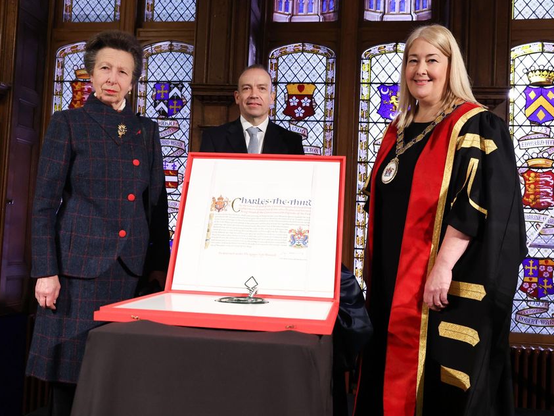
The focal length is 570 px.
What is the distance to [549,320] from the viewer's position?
4208mm

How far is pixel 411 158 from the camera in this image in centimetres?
198

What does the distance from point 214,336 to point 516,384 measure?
11.2 ft

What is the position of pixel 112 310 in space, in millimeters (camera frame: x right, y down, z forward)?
(-388, 241, 1332)

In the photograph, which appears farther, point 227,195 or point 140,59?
point 140,59

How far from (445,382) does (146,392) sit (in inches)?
40.7

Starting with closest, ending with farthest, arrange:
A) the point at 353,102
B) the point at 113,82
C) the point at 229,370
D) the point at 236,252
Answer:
the point at 229,370 → the point at 236,252 → the point at 113,82 → the point at 353,102

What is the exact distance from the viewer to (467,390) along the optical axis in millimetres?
1742

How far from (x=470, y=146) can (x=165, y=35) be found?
11.0ft

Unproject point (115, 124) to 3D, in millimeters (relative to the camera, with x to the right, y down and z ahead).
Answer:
(-547, -284, 1913)

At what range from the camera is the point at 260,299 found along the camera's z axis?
4.79 ft

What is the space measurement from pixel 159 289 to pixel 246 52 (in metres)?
2.59

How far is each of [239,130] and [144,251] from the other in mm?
838

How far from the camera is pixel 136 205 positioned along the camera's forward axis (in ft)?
6.14

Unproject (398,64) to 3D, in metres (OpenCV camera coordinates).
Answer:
(0.95, -1.12, 4.44)

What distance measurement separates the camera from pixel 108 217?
5.97ft

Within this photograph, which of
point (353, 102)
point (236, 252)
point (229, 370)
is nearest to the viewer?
point (229, 370)

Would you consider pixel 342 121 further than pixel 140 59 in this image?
Yes

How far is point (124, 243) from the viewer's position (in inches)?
71.7

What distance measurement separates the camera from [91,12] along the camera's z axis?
467 cm

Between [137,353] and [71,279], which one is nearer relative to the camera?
[137,353]

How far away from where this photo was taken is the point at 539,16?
4.31 meters

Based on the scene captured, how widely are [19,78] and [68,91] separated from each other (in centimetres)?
41
